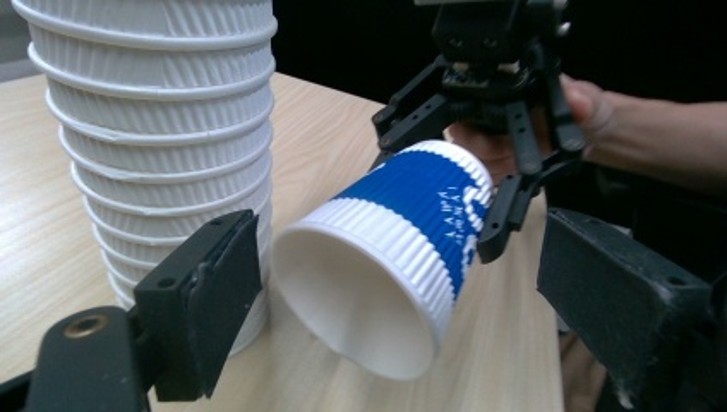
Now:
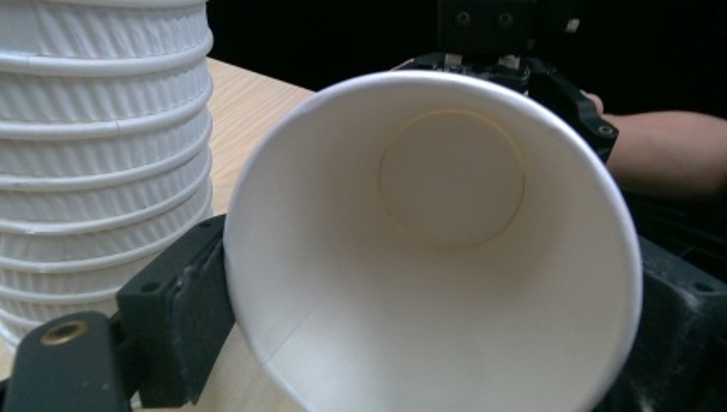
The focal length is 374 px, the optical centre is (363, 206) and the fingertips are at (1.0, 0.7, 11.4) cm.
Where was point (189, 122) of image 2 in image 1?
[257, 131]
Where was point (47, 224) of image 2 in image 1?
[157, 208]
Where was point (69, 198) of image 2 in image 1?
[173, 189]
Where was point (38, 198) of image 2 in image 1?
[153, 188]
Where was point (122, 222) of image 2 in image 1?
[207, 208]
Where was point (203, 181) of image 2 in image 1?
[265, 178]
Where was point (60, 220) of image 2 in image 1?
[166, 205]
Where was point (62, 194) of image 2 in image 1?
[169, 186]
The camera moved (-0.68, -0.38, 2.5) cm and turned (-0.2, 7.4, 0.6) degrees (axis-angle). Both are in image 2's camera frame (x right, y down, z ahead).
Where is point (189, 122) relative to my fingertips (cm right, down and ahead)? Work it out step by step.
Match in image 1: (257, 131)
Lens distortion: small
With the camera's turn undone = (257, 131) rotated by (0.2, -7.4, -0.6) degrees = (202, 128)
Parallax in x = 202 - 189 = 13 px
Pixels from centre = 202 - 363 = -161 px
Depth = (focal length * move right - pixels from centre * move ahead) / parallax = (374 * (-0.68) - (-161) * 2.5) / 13 = (-254.32 - (-402.5)) / 13 = 148.18 / 13 = 11.4 cm
Right of the camera = (x - centre x) * depth / focal length = (189 - 363) * 11.4 / 374 = -5.3 cm
Down from the camera = (y - centre y) * depth / focal length = (122 - 206) * 11.4 / 374 = -2.6 cm
From the fingertips = (right, down, depth) - fingertips = (-5.3, -2.6, 11.4) - (1.0, 0.7, 11.4) = (-6.3, -3.3, 0.0) cm
Would closing now pinch that exact spot? no
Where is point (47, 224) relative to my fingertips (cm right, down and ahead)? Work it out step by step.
Match in image 1: (157, 208)
Lens distortion: small
With the camera's turn undone = (157, 208) rotated by (0.2, -7.4, -0.6) degrees = (89, 209)
Parallax in x = 89 - 47 = 42 px
Pixels from centre = 89 - 363 = -274 px
Depth = (focal length * move right - pixels from centre * move ahead) / parallax = (374 * (-0.68) - (-274) * 2.5) / 42 = (-254.32 - (-685)) / 42 = 430.68 / 42 = 10.3 cm
Right of the camera = (x - centre x) * depth / focal length = (47 - 363) * 10.3 / 374 = -8.7 cm
Down from the camera = (y - centre y) * depth / focal length = (224 - 206) * 10.3 / 374 = 0.5 cm
From the fingertips = (right, down, depth) - fingertips = (-8.7, 0.5, 10.3) - (1.0, 0.7, 11.4) = (-9.7, -0.2, -1.1) cm
Would closing now pinch that exact spot? no
